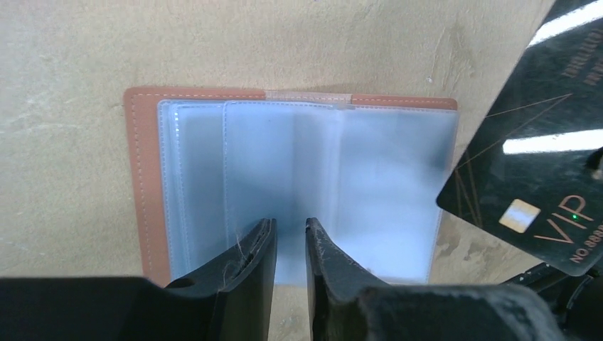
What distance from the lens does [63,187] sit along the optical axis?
125 mm

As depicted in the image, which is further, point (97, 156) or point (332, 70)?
point (332, 70)

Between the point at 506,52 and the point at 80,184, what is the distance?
0.805ft

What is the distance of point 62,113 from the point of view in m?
0.119

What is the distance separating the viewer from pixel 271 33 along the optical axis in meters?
0.139

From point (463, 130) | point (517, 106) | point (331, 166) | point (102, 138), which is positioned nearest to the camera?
point (517, 106)

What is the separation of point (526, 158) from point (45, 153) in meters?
0.181

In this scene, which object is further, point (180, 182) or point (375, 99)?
point (375, 99)

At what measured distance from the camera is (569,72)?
97mm

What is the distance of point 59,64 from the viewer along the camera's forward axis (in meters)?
0.115

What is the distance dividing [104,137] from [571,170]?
0.571ft

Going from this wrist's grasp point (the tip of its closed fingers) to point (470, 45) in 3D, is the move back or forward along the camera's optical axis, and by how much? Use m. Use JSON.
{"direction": "forward", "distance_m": 0.033}

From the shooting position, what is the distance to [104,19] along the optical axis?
116 mm

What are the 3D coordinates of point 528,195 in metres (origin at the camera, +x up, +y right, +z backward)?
(-0.008, 0.078, -0.107)

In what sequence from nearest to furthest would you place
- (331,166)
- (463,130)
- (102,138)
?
(102,138)
(331,166)
(463,130)

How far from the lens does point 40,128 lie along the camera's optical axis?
118 millimetres

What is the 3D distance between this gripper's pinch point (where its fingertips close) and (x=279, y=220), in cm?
1.1

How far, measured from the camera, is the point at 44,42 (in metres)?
0.112

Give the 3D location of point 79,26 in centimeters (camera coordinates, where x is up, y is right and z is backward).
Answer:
(5.5, -8.5, -11.4)

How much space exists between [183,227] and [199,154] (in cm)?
3.7

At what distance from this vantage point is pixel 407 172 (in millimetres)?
155

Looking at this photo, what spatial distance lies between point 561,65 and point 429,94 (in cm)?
8.3

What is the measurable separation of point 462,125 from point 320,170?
106 mm

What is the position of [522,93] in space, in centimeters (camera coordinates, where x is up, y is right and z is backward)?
(2.7, 7.4, -10.4)

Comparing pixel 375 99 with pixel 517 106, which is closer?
pixel 517 106

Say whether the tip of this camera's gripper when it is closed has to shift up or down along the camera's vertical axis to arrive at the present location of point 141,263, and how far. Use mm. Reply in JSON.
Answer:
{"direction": "down", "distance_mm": 18}

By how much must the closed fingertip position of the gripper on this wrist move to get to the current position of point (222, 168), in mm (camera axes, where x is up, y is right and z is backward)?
(27, -31, 6)
